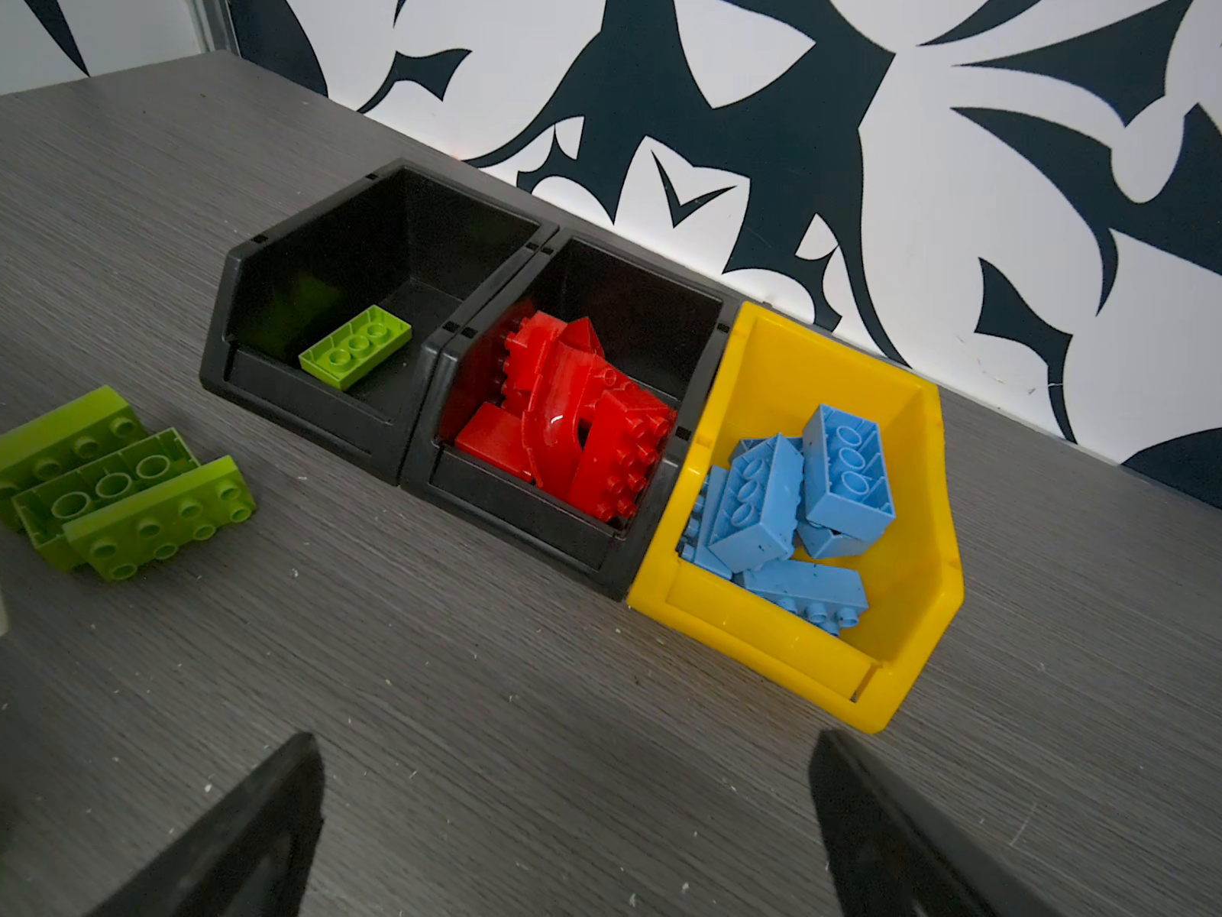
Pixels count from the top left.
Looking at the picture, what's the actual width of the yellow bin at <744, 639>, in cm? 11.9
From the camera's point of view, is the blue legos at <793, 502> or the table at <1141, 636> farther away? table
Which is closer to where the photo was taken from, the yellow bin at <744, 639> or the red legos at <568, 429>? yellow bin
